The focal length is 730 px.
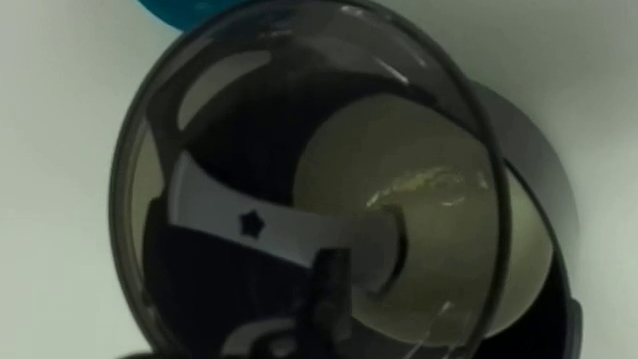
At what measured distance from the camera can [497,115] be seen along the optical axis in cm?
22.9

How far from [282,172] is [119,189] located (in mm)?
45

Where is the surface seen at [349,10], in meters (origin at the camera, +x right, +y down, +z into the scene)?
(0.008, -0.041, 0.176)

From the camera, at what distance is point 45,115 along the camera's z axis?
0.310 metres

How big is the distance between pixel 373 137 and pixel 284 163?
0.025 meters

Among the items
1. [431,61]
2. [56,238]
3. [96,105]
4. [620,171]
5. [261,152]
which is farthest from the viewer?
[56,238]

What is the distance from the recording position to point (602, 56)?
221mm

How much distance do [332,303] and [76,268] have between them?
8.49 inches

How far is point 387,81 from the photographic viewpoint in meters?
0.179

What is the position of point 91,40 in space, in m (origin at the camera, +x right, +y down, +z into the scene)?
(-0.086, -0.053, 0.293)

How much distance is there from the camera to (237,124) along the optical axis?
192 millimetres

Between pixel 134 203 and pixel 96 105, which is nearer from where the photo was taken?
pixel 134 203

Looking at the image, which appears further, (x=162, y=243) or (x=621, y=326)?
(x=621, y=326)

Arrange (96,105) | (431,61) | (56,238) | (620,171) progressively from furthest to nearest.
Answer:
(56,238) > (96,105) > (620,171) > (431,61)

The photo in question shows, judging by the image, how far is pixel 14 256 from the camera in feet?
1.093

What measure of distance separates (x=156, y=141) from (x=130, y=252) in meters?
0.031

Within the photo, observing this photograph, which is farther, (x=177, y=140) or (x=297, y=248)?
(x=177, y=140)

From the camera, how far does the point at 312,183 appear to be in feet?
0.624

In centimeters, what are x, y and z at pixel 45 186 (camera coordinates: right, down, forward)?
(-11.1, 0.3, 31.8)

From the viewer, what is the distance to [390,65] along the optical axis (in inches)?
6.96

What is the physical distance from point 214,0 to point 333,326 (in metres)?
0.163

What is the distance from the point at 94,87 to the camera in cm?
29.7

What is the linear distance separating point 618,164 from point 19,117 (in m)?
0.235
